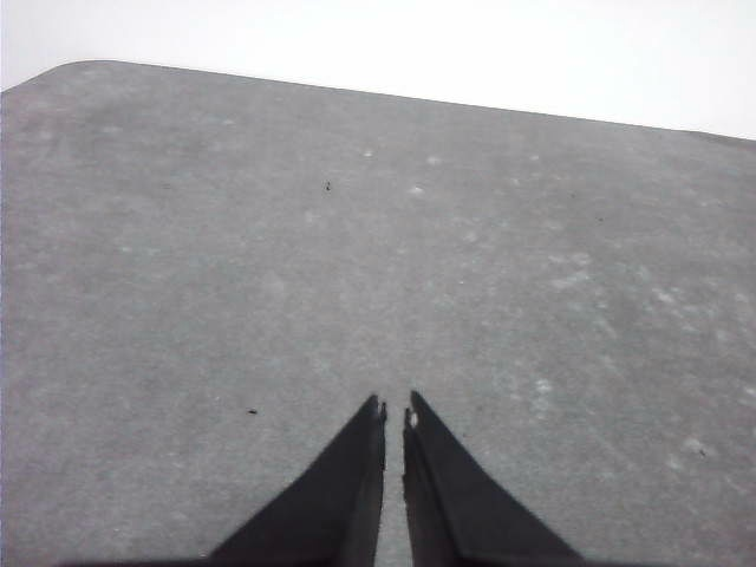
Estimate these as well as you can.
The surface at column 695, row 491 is 0.0 cm above the work surface.
